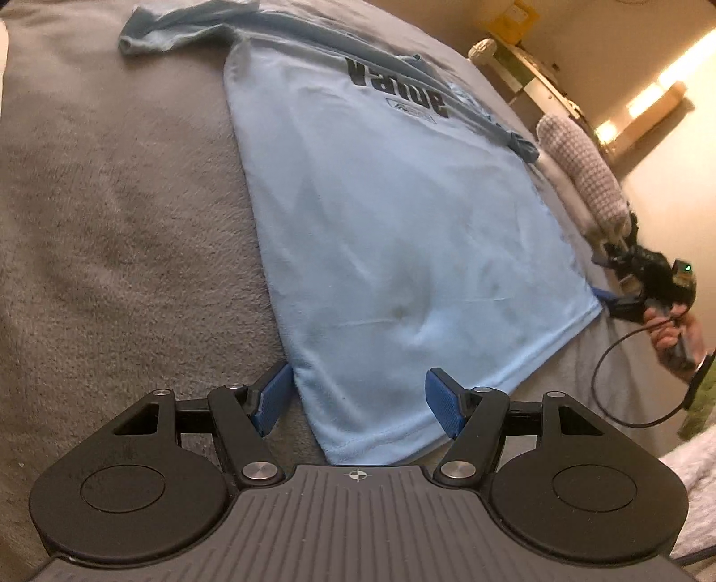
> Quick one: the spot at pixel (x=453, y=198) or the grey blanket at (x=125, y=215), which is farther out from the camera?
the spot at pixel (x=453, y=198)
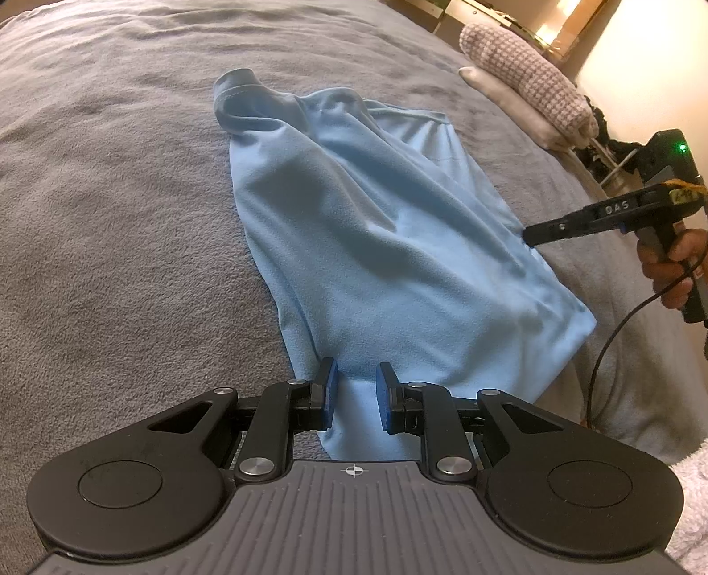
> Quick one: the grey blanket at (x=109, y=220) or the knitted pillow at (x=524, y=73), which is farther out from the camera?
the knitted pillow
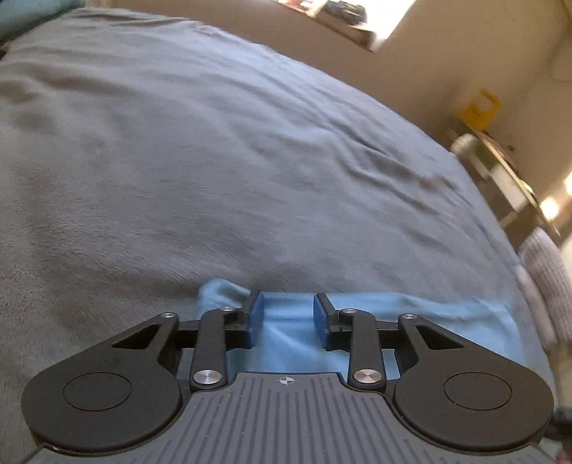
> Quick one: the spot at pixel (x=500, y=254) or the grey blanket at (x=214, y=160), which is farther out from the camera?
the spot at pixel (x=500, y=254)
